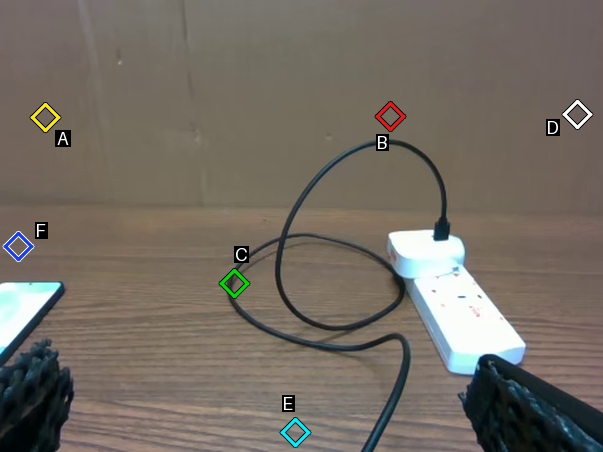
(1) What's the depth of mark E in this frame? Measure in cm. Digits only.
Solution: 28.3
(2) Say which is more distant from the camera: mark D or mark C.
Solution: mark D
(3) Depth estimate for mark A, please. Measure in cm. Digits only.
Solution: 58.6
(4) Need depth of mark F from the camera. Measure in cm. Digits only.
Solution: 51.7
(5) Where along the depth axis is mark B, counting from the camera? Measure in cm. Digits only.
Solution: 56.2
